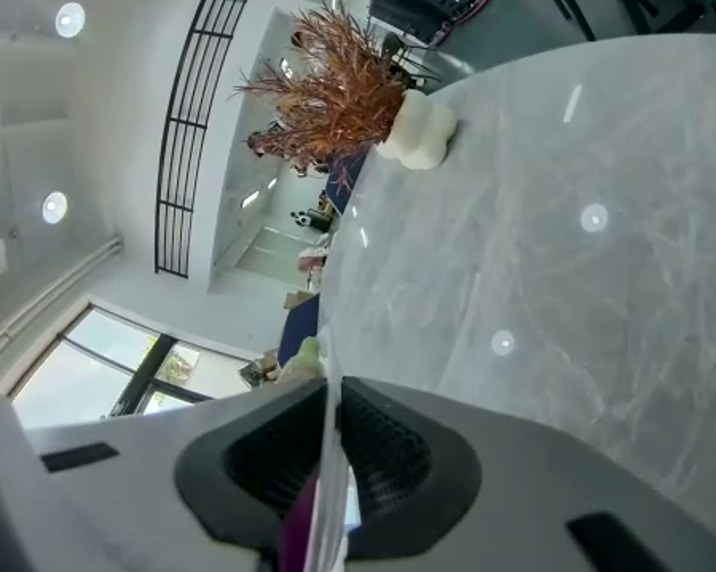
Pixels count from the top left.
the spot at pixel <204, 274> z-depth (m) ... 4.4
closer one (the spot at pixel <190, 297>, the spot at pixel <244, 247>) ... spot at pixel <190, 297>
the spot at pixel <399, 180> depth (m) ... 0.4
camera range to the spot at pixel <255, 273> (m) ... 5.8
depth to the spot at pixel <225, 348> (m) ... 4.0
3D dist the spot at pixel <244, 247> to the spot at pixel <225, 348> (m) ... 3.3
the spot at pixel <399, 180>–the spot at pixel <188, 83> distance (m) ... 4.6
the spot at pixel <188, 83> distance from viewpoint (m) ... 2.6
